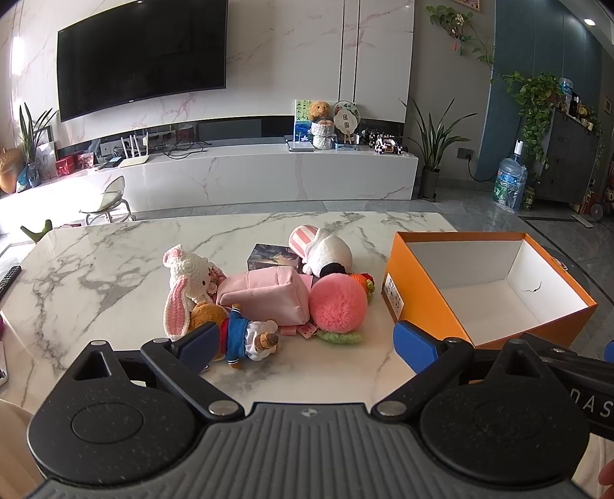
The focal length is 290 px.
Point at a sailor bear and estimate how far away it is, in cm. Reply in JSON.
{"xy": [237, 334], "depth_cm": 31.4}
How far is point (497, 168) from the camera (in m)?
2.09
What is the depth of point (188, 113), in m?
1.54
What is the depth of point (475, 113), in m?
1.75
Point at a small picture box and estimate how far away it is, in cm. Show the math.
Position in the image: (273, 255)
Edge pixels: (248, 257), (297, 256)
Apparent size = √((297 − 248)² + (257 − 256)²) = 49 px
Actual size ≈ 8.6 cm
Distance = focal length × actual size / apparent size = 290 × 8.6 / 49 = 50.9 cm
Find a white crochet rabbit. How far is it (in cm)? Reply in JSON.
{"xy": [184, 280], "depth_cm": 32.6}
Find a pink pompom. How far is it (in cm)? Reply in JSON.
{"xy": [337, 303], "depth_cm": 34.5}
